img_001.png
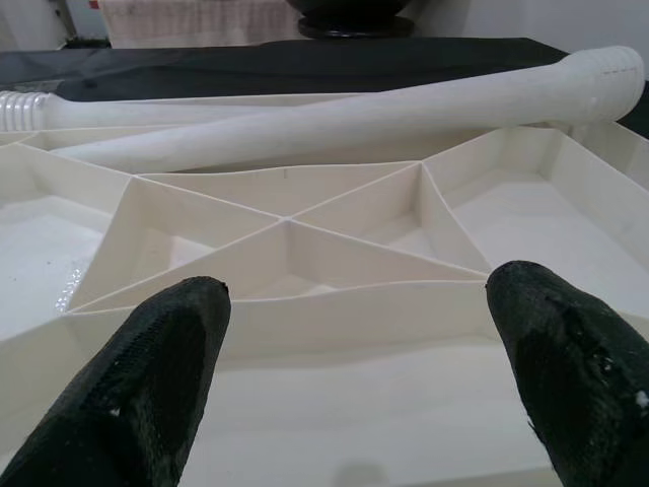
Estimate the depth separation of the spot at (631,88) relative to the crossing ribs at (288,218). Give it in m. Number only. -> 0.068
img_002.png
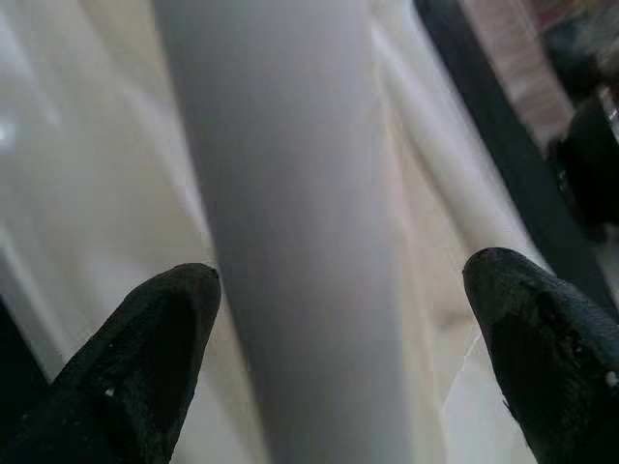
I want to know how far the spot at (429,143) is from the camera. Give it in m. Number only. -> 0.307
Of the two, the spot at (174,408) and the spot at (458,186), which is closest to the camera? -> spot at (174,408)
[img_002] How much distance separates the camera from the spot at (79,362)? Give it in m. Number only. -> 0.062
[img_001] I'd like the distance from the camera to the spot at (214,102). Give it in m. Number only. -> 0.329
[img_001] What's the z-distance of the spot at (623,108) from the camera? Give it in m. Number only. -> 0.276
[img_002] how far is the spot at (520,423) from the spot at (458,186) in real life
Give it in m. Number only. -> 0.250
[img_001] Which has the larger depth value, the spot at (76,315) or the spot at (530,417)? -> spot at (76,315)
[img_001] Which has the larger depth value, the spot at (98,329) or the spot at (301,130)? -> spot at (301,130)
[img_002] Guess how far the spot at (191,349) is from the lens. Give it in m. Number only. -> 0.086
